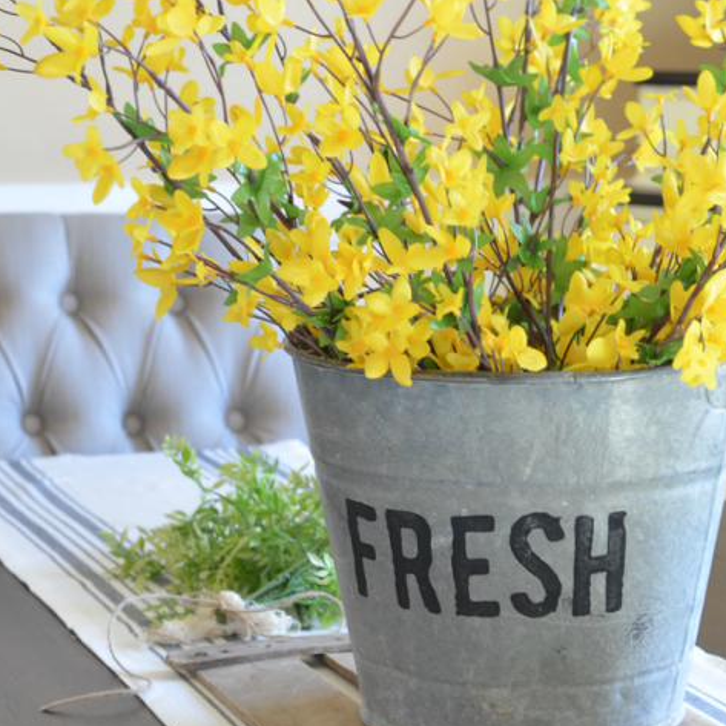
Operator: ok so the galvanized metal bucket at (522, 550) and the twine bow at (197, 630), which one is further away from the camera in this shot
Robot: the twine bow
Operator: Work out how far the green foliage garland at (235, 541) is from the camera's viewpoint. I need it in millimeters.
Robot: about 1537 mm
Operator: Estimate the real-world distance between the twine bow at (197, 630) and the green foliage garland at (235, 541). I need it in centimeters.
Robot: about 9.8 cm
